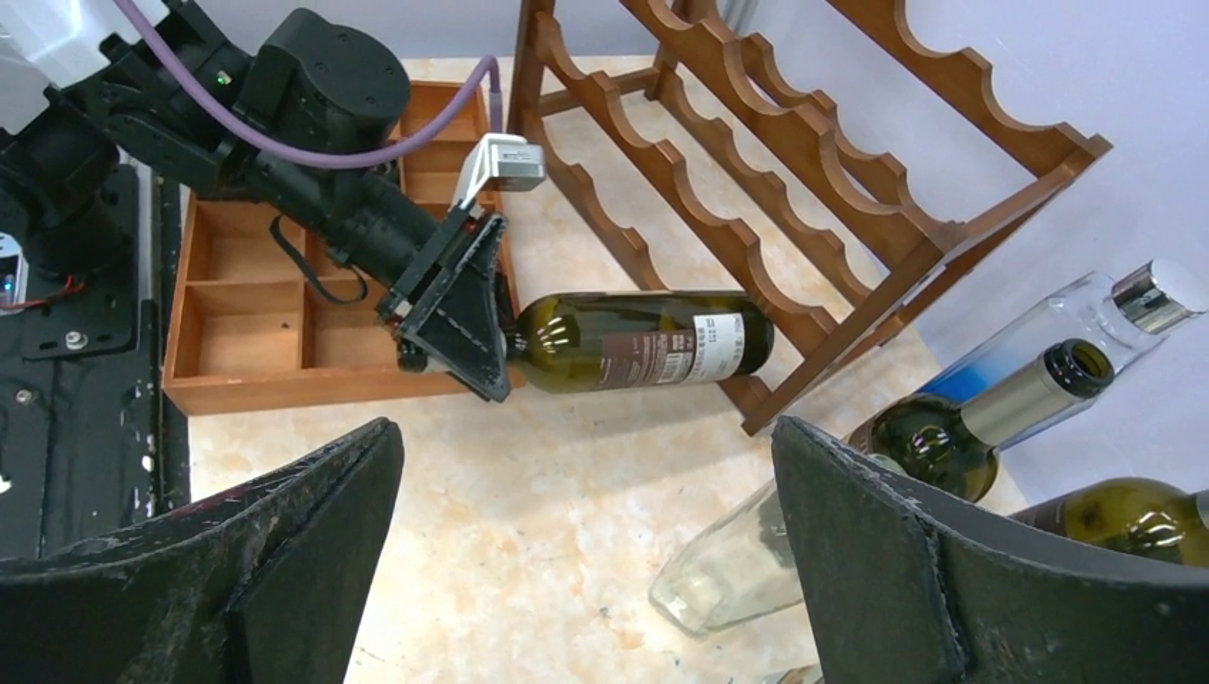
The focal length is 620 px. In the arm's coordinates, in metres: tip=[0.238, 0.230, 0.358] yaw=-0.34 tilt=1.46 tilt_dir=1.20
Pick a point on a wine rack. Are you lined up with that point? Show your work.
Wine rack: at (925, 248)
Going straight down, the gripper lands at: (475, 640)
Error right in the image ≈ 0.223 m
Error up in the image ≈ 0.185 m
Image right, in the arm's axes = (cos(yaw), sin(yaw)) = (cos(-0.34), sin(-0.34)) = (0.943, -0.333)
Image up, in the arm's axes = (-sin(yaw), cos(yaw)) = (0.333, 0.943)
Move = error right · image right + error up · image up = 0.223 · (0.943, -0.333) + 0.185 · (0.333, 0.943) = (0.272, 0.100) m
Goal = tip + move = (0.238, 0.230) + (0.272, 0.100) = (0.510, 0.330) m
Length of the move = √(0.272² + 0.100²) = 0.290 m
Lined up (within 0.02 m)? 0.290 ≥ 0.02, so no
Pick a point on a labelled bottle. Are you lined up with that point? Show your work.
Labelled bottle: at (930, 438)
Going straight down, the gripper lands at: (475, 640)
Error right in the image ≈ 0.237 m
Error up in the image ≈ 0.088 m
Image right, in the arm's axes = (cos(yaw), sin(yaw)) = (cos(-0.34), sin(-0.34)) = (0.943, -0.333)
Image up, in the arm's axes = (-sin(yaw), cos(yaw)) = (0.333, 0.943)
Move = error right · image right + error up · image up = 0.237 · (0.943, -0.333) + 0.088 · (0.333, 0.943) = (0.253, 0.004) m
Goal = tip + move = (0.238, 0.230) + (0.253, 0.004) = (0.491, 0.234) m
Length of the move = √(0.253² + 0.004²) = 0.253 m
Lined up (within 0.02 m)? 0.253 ≥ 0.02, so no
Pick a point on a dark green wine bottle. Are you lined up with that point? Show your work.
Dark green wine bottle: at (593, 341)
Going straight down, the gripper lands at: (475, 640)
Error right in the image ≈ 0.051 m
Error up in the image ≈ 0.174 m
Image right, in the arm's axes = (cos(yaw), sin(yaw)) = (cos(-0.34), sin(-0.34)) = (0.943, -0.333)
Image up, in the arm's axes = (-sin(yaw), cos(yaw)) = (0.333, 0.943)
Move = error right · image right + error up · image up = 0.051 · (0.943, -0.333) + 0.174 · (0.333, 0.943) = (0.106, 0.147) m
Goal = tip + move = (0.238, 0.230) + (0.106, 0.147) = (0.344, 0.377) m
Length of the move = √(0.106² + 0.147²) = 0.181 m
Lined up (within 0.02 m)? 0.181 ≥ 0.02, so no
